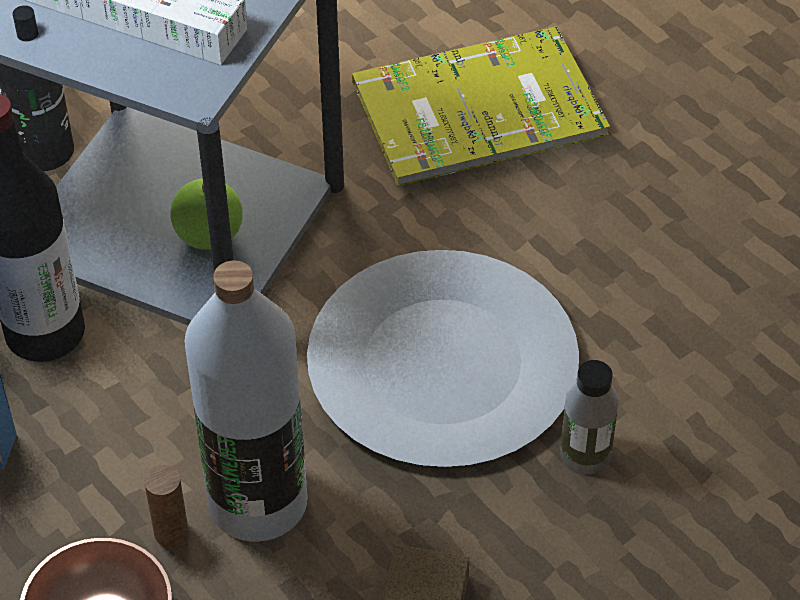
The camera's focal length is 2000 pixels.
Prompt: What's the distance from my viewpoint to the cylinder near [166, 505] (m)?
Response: Approx. 1.69 m.

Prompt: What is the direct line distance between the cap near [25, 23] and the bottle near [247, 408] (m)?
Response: Approx. 0.39 m.

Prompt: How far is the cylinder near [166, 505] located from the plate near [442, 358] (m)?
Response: Approx. 0.32 m.

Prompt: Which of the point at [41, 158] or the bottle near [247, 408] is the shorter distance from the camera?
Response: The bottle near [247, 408].

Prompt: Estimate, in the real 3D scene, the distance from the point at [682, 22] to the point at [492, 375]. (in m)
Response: Approx. 0.52 m.

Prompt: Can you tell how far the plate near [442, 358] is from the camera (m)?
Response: Approx. 1.86 m.

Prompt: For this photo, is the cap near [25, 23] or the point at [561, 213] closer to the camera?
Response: The cap near [25, 23].

